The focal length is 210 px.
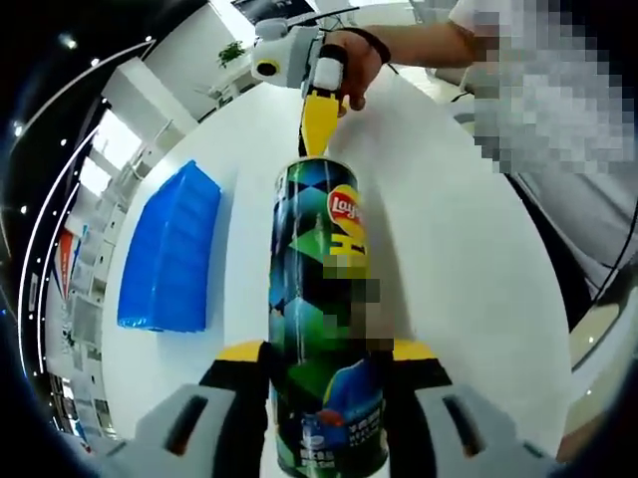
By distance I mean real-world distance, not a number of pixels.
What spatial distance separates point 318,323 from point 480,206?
164mm

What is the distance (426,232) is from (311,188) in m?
0.098

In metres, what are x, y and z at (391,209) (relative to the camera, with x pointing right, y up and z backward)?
(0.057, 0.029, -0.178)

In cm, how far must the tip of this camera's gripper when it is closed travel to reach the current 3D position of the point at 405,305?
6.2

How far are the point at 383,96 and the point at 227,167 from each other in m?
0.288

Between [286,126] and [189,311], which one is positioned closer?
[189,311]

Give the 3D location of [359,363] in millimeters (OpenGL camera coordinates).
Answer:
(15, -56, -84)

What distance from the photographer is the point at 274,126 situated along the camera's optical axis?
32.9 cm

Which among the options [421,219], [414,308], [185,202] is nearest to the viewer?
[414,308]

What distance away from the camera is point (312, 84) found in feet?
0.439

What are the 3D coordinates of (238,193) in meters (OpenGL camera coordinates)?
(-0.124, 0.069, -0.274)

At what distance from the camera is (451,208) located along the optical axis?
0.156 metres

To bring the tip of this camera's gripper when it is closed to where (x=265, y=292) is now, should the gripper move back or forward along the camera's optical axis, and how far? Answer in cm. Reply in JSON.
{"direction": "forward", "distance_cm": 6.5}

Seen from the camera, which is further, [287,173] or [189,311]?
[189,311]

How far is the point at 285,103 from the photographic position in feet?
1.213

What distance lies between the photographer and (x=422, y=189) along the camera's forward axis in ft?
0.571

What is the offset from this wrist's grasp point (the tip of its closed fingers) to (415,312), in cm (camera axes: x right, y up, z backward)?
(6.6, 0.0, -1.2)

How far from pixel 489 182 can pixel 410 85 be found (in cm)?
23.2

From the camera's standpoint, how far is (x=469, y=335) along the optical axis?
0.370 feet

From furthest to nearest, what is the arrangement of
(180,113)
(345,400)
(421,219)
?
(180,113), (421,219), (345,400)

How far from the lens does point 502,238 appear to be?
0.418 ft

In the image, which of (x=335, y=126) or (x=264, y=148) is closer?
(x=335, y=126)

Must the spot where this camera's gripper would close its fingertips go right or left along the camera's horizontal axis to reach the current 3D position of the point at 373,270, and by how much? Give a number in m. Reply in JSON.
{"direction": "right", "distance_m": 0.039}

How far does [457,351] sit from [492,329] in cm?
3.2

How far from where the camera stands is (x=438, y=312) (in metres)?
0.129

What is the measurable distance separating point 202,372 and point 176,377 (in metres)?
0.070

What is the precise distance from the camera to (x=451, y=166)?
172 millimetres
